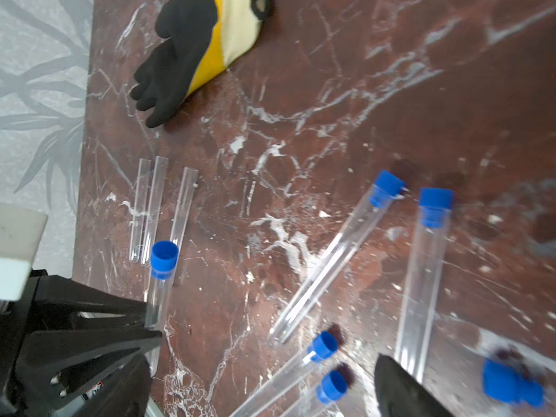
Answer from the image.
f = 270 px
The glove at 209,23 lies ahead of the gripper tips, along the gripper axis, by 272 mm.
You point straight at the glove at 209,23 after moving 56 mm to the left and 132 mm up.
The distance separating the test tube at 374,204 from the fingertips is 117 mm.
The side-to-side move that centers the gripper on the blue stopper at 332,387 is 49 mm to the right.
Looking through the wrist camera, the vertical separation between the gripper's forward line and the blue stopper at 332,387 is 92 mm down.
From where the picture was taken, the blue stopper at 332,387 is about 181 mm away.
